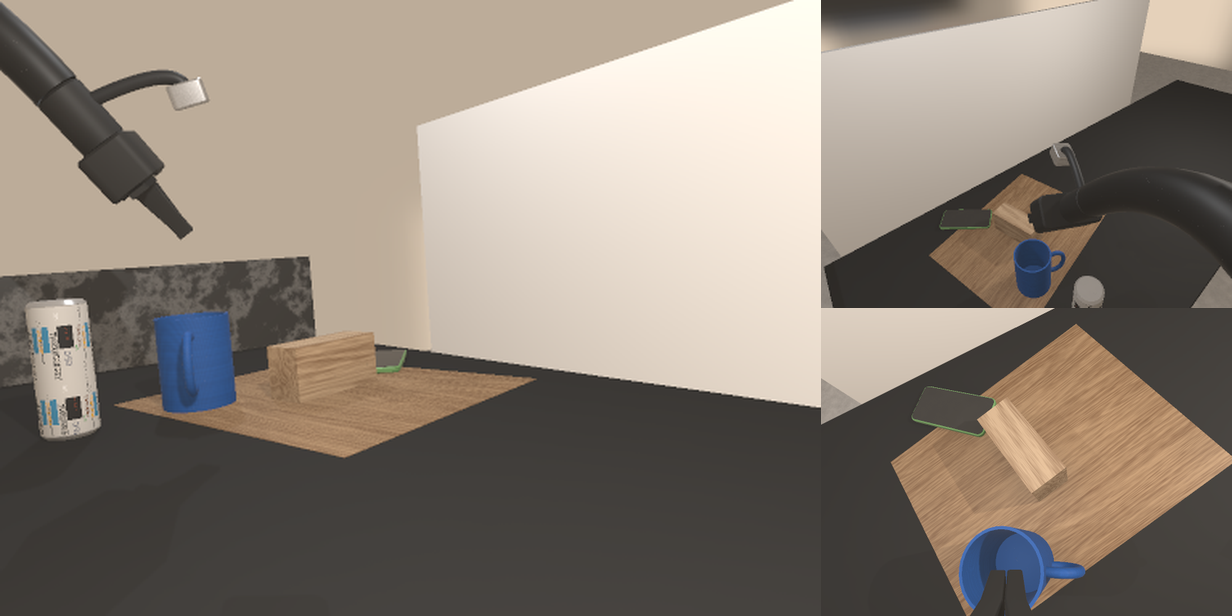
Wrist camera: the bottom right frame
Query: Should the TCP slide left or right to align with the phone seen at x=953, y=410?
Result: For alignment with the phone seen at x=953, y=410, the direction of travel is left.
Query: distance from fingertips to the block seen at x=1024, y=450? No need to be exact.
Result: Straight-line range from the fingertips to the block seen at x=1024, y=450: 18 cm.
Query: How far ahead along the tool axis is the phone seen at x=953, y=410 from the TCP? No need to be exact.
Result: The remaining forward travel before the fingers are even with the phone seen at x=953, y=410 is 31 cm.
